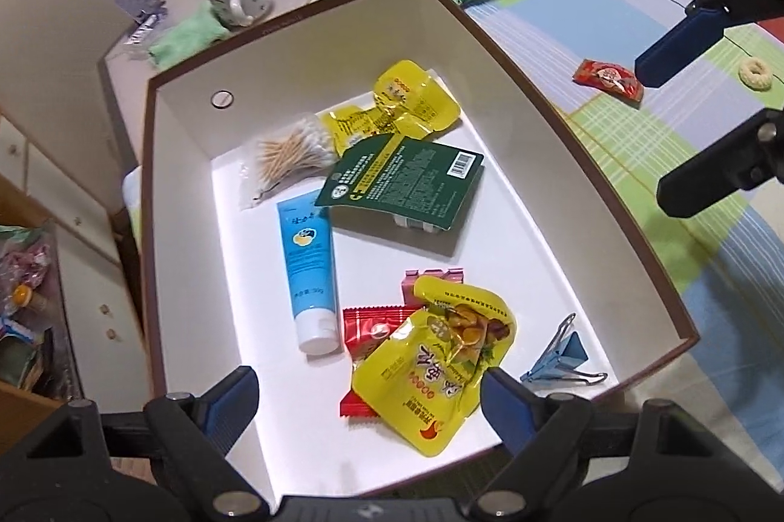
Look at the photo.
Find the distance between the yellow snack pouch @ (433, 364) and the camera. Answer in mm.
roughly 257 millimetres
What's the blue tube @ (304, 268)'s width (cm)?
roughly 3.5 centimetres
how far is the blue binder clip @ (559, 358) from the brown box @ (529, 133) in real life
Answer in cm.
roughly 13.6 centimetres
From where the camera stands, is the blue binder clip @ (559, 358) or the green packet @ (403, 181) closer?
the blue binder clip
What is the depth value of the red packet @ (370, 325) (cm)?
roughly 29.8 centimetres
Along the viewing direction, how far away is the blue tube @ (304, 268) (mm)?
roughly 321 millimetres
